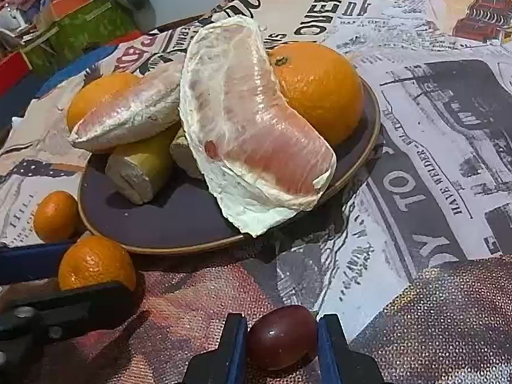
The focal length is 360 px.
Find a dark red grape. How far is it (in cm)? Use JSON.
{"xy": [282, 338], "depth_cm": 11.5}
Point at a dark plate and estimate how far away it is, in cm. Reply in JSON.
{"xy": [174, 218], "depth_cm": 18.5}
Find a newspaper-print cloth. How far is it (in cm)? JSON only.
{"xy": [491, 135], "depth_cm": 17.8}
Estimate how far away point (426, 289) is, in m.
0.130
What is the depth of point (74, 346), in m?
0.141
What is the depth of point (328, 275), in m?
0.142
